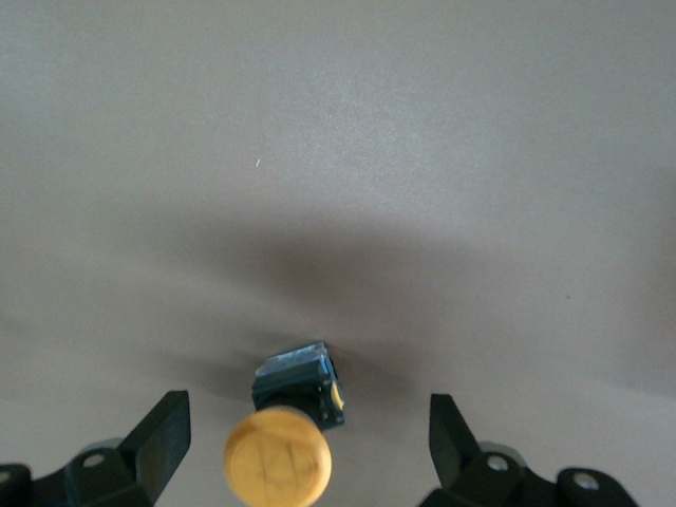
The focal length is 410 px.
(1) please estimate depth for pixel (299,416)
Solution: ~14.4cm.
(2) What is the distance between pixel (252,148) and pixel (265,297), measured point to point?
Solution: ~7.6cm.
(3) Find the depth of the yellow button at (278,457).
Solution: ~14.0cm.
